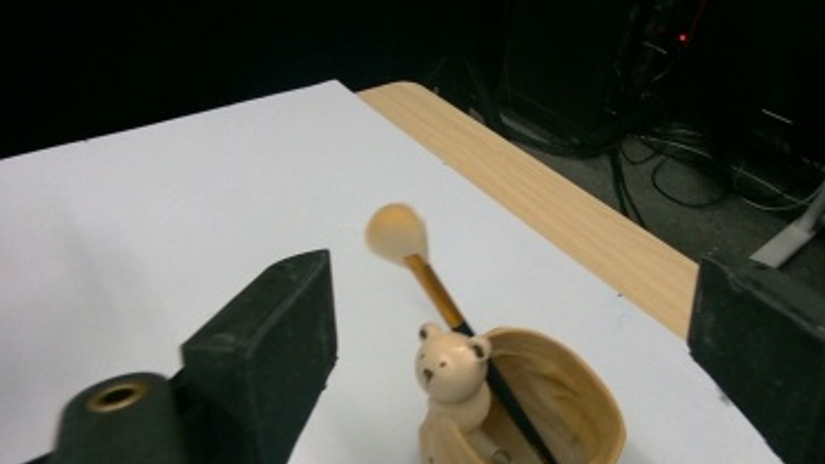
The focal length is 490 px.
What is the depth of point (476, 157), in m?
0.492
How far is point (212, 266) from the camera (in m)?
0.330
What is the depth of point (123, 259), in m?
0.327
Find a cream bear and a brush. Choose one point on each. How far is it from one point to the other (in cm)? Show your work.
Cream bear: at (451, 366), depth ~ 17.5 cm
Brush: at (395, 233), depth ~ 18.1 cm
Difference in the image plane ~ 5.3 cm
Depth difference = 18.1 - 17.5 = 0.6 cm
Distance = sqrt(difference in the image plane**2 + depth difference**2) = sqrt(5.3**2 + 0.6**2) = 5.3 cm
